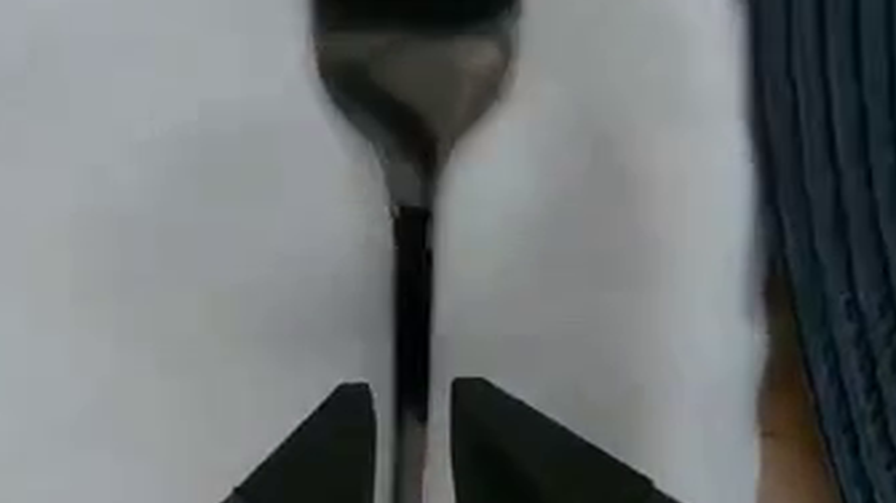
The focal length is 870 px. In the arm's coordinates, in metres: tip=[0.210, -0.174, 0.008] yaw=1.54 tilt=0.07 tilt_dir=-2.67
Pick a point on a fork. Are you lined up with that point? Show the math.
Fork: at (410, 73)
Where the gripper would land: (407, 365)
Gap right in the picture ≈ 0.000 m
Gap up in the picture ≈ 0.041 m
Picture right, in the arm's axes = (cos(yaw), sin(yaw)) = (cos(1.54), sin(1.54)) = (0.031, 1.000)
Picture up, in the arm's axes = (-sin(yaw), cos(yaw)) = (-1.000, 0.031)
Move = gap right × picture right + gap up × picture up = 0.000 × (0.031, 1.000) + 0.041 × (-1.000, 0.031) = (-0.041, 0.001) m
Goal = tip + move = (0.210, -0.174) + (-0.041, 0.001) = (0.169, -0.173) m
Length of the move = √((-0.041)² + 0.001²) = 0.041 m
Lined up (within 0.02 m)? 0.041 ≥ 0.02, so no
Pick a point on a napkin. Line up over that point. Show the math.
Napkin: at (116, 180)
Where the gripper would land: (407, 365)
Gap right in the picture ≈ -0.041 m
Gap up in the picture ≈ 0.027 m
Picture right, in the arm's axes = (cos(yaw), sin(yaw)) = (cos(1.54), sin(1.54)) = (0.031, 1.000)
Picture up, in the arm's axes = (-sin(yaw), cos(yaw)) = (-1.000, 0.031)
Move = gap right × picture right + gap up × picture up = -0.041 × (0.031, 1.000) + 0.027 × (-1.000, 0.031) = (-0.028, -0.040) m
Goal = tip + move = (0.210, -0.174) + (-0.028, -0.040) = (0.182, -0.214) m
Length of the move = √((-0.028)² + (-0.040)²) = 0.049 m
Lined up to begin with (within 0.02 m)? 0.049 ≥ 0.02, so no
